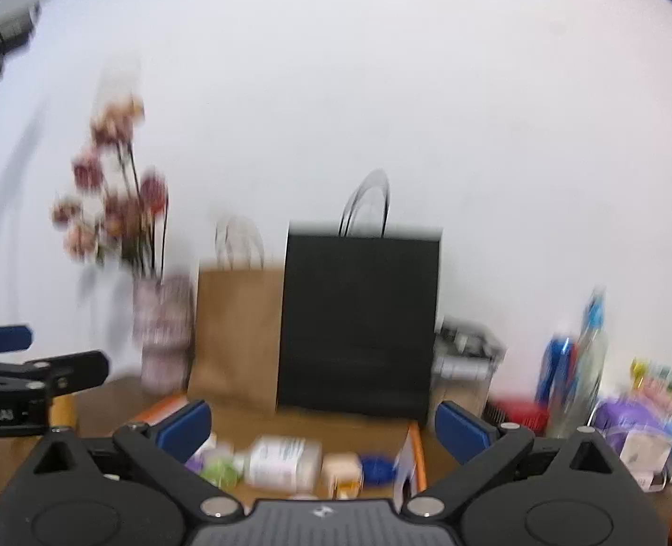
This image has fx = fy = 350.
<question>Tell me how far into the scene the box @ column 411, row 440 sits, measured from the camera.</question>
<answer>Looks like 383 millimeters.</answer>
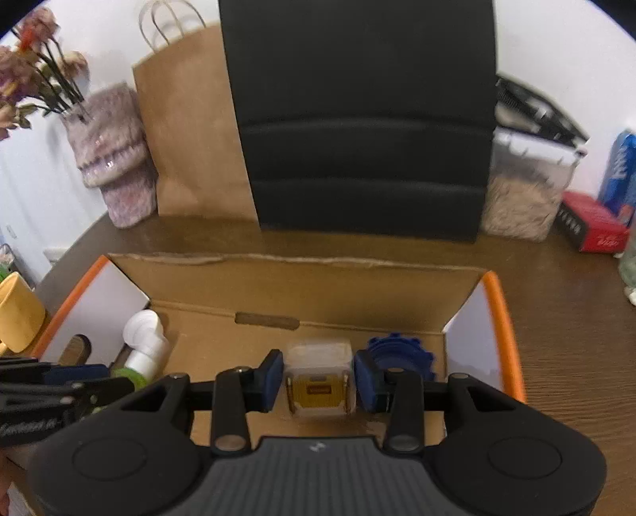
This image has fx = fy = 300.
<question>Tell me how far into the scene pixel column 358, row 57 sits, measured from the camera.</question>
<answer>Looks like 197 millimeters.</answer>
